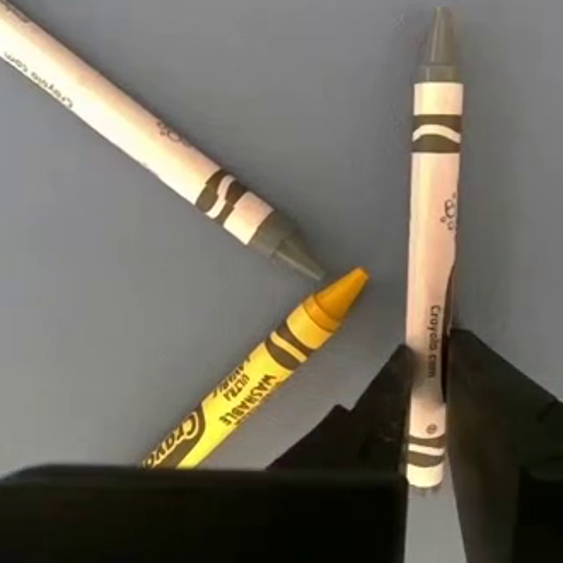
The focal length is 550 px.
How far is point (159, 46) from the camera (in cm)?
10.4
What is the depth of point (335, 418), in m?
0.070
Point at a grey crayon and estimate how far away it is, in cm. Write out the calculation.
Location: (430, 244)
Endpoints: (421, 492), (442, 9)
Span in the image = √((442 − 421)² + (492 − 9)²) = 483 px
Real span ≈ 9.1 cm
Depth = focal length × real span / span in the image = 550 × 9.1 / 483 = 10.4 cm
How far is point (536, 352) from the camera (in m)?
0.111
